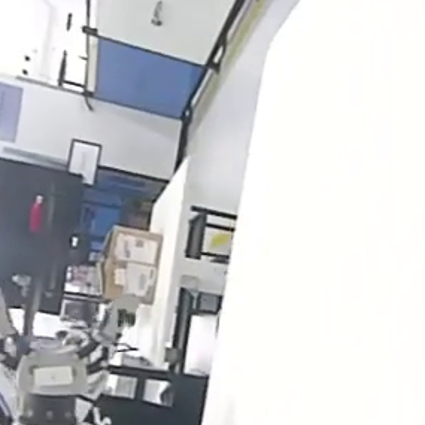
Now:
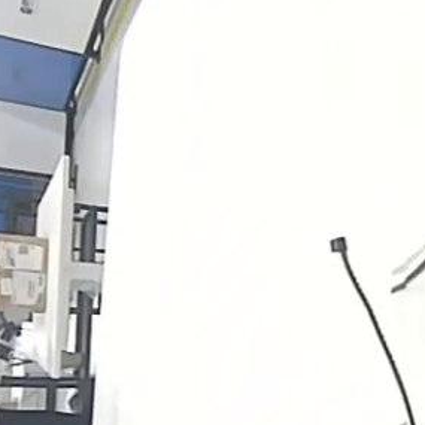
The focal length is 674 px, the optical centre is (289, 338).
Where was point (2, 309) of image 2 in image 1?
[113, 297]
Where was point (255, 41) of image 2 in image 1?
out of view
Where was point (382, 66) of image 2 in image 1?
out of view
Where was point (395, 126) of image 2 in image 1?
out of view
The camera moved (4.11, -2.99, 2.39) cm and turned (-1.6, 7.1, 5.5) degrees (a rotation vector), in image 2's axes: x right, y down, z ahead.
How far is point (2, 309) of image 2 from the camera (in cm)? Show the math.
Match in image 1: (113, 297)
Lens distortion: too large to triangulate
Depth ≈ 191.2 cm
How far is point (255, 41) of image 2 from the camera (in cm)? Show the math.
Match in image 1: out of view, so can't triangulate
Depth ≈ 41.9 cm
